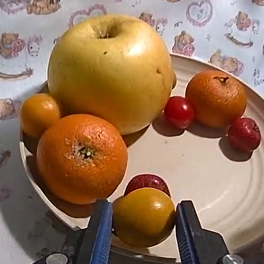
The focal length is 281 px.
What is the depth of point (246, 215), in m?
0.17
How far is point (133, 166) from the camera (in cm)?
18.6
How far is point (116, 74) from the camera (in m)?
0.15
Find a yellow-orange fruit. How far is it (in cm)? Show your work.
Pixel: (145, 217)
Edges: (135, 190), (153, 245)
Size in the image = sqrt((153 - 135)**2 + (245 - 190)**2) = 58 px
Real size ~ 2.6 cm
Distance from the camera = focal length * real size / size in the image = 281 * 2.6 / 58 = 12.6 cm
